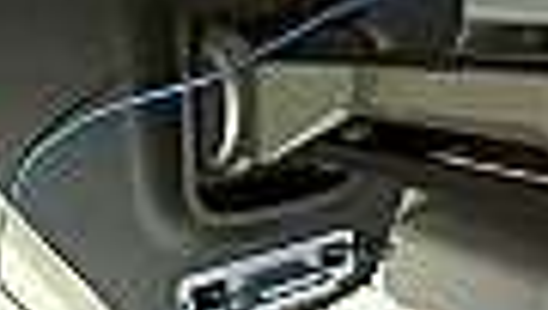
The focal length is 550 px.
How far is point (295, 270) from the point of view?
0.588m

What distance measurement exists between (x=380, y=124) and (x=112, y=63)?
8.63 inches

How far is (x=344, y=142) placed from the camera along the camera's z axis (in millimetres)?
392

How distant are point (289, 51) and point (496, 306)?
82.8cm

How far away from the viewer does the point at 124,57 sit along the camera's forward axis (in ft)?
1.487

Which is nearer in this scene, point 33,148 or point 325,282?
point 33,148

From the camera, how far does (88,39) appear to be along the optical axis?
0.436 meters

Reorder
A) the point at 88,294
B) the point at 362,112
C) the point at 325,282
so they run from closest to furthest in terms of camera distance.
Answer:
the point at 362,112 → the point at 88,294 → the point at 325,282

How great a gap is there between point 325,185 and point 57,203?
279 mm

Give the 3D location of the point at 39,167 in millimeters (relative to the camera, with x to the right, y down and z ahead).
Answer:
(-185, 9, 419)

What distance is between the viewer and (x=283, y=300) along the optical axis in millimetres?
545

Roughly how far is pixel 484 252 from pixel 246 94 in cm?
82.2

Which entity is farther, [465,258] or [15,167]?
[465,258]

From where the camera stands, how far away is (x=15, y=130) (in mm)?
408

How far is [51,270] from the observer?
47.2 centimetres

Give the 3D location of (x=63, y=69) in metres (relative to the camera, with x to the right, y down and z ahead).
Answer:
(-0.167, -0.068, 0.426)

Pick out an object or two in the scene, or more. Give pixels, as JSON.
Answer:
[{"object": "blue cable", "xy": [76, 124]}]

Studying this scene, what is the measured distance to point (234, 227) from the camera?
0.533 meters
